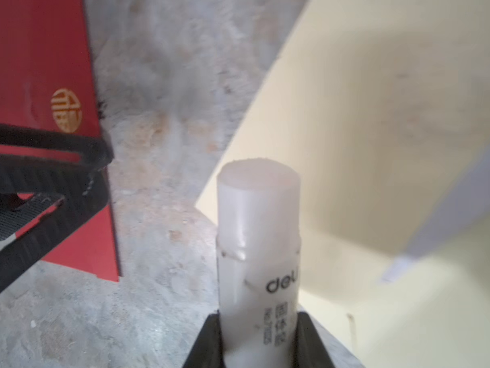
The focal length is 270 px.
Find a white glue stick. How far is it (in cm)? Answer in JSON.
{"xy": [258, 185], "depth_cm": 6.6}
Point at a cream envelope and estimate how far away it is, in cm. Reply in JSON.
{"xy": [456, 11], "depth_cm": 9.5}
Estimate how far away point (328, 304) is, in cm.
13.3
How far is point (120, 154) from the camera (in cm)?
16.9
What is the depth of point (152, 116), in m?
0.154
